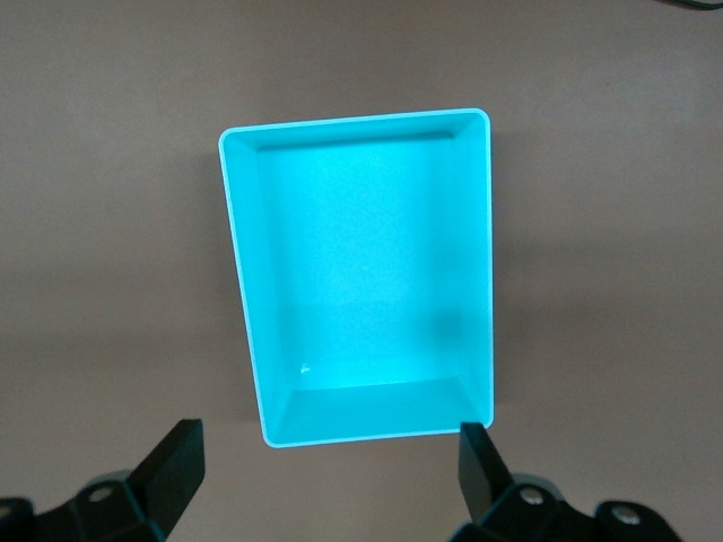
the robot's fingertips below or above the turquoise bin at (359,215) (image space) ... below
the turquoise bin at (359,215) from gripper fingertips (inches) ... 11.8
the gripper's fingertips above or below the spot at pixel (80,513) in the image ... above
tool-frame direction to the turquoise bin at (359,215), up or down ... up
